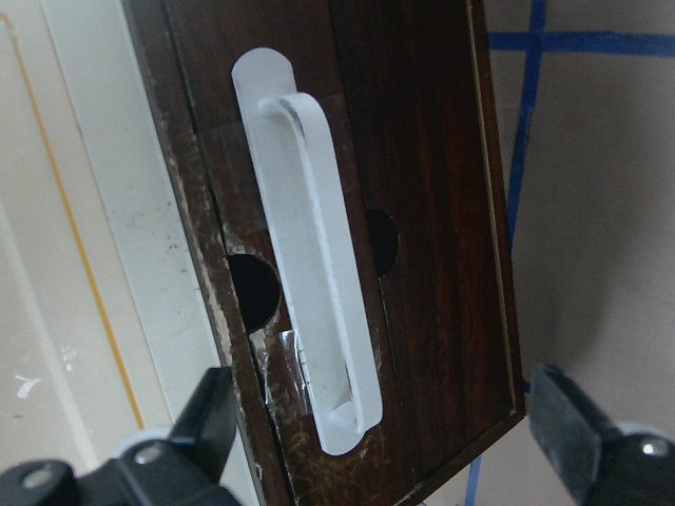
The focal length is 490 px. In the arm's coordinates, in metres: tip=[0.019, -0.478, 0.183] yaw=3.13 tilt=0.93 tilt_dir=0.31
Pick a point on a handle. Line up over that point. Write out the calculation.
Handle: pixel (311, 285)
Spot straight below the gripper: (655, 221)
Offset right in the image ≈ -0.083 m
Offset up in the image ≈ -0.016 m
Image right, in the arm's axes = (cos(yaw), sin(yaw)) = (cos(3.13), sin(3.13)) = (-1.000, 0.012)
Image up, in the arm's axes = (-sin(yaw), cos(yaw)) = (-0.012, -1.000)
Move = offset right * image right + offset up * image up = -0.083 * (-1.000, 0.012) + (-0.016) * (-0.012, -1.000) = (0.083, 0.015) m
Goal = tip + move = (0.019, -0.478) + (0.083, 0.015) = (0.102, -0.463) m
Distance to move = sqrt(0.083^2 + 0.015^2) = 0.084 m
Already lined up (within 0.02 m)? 0.084 >= 0.02, so no
